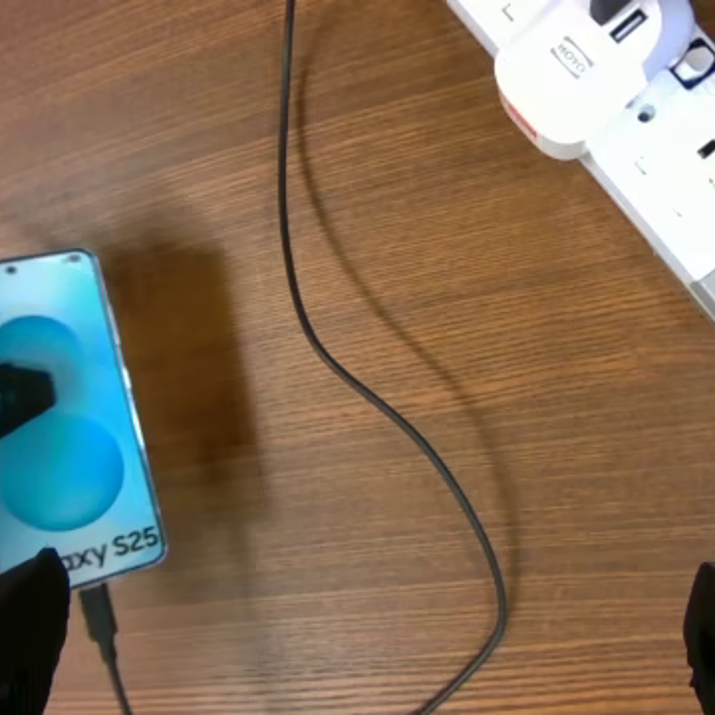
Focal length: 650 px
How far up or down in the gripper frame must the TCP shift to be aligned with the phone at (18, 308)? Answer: Down by 0.024m.
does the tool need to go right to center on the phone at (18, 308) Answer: Nope.
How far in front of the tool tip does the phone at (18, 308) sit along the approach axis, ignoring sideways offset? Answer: 0.184m.
